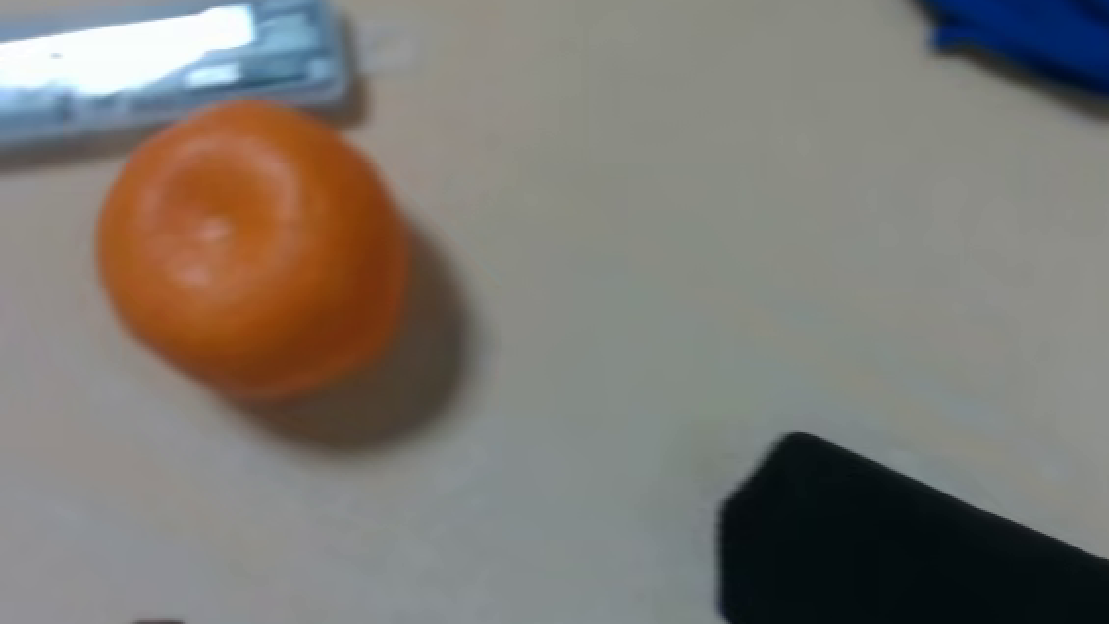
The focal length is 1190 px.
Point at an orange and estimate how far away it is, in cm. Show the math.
Location: (256, 240)
Opposite edges: (187, 120), (320, 385)
Size in pixels = √((320 - 187)² + (385 - 120)²) = 297 px
Actual size ≈ 7.1 cm
Distance from the camera = focal length × actual size / size in pixels = 1190 × 7.1 / 297 = 28.4 cm
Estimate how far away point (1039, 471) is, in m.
0.35
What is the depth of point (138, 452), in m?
0.33
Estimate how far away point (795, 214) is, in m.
0.36
